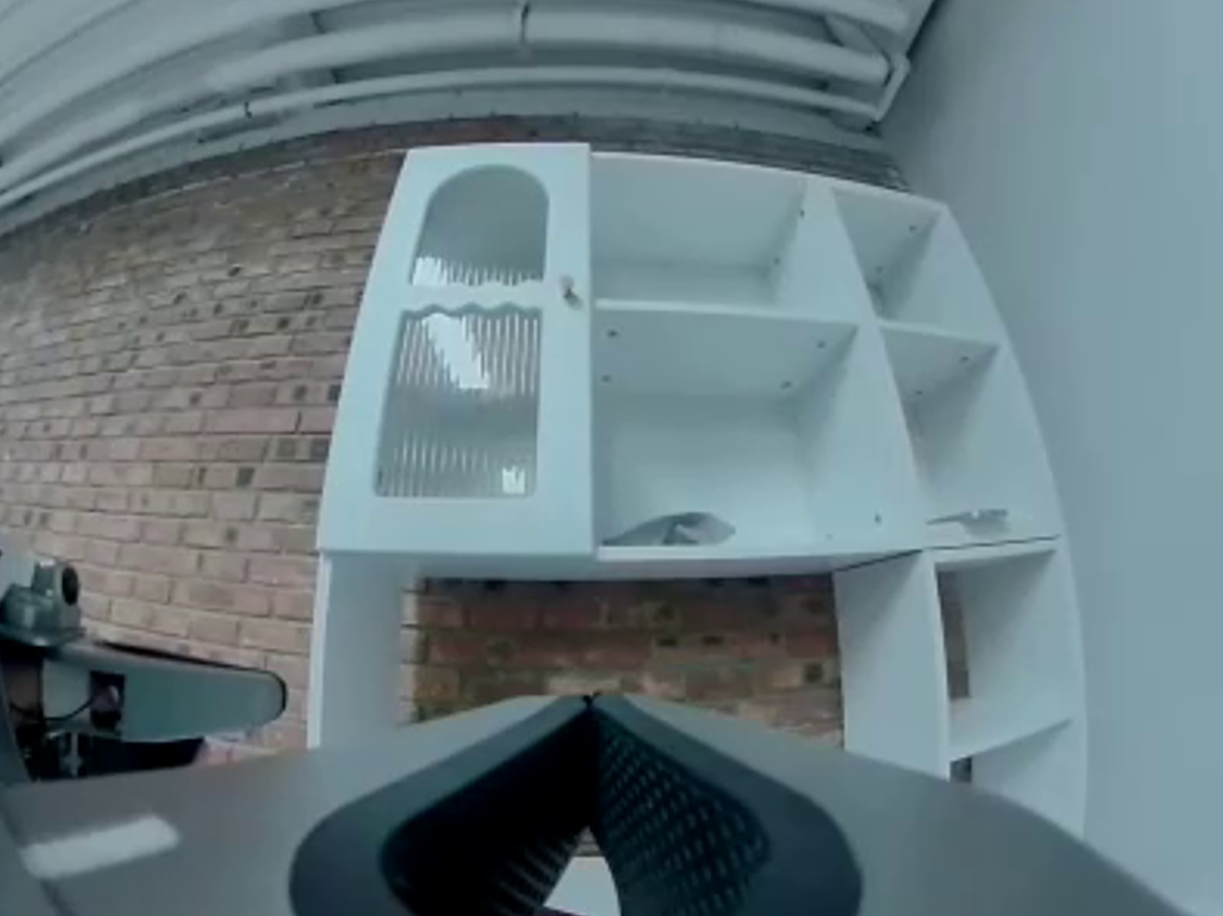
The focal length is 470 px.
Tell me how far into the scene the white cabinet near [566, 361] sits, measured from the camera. 541 millimetres
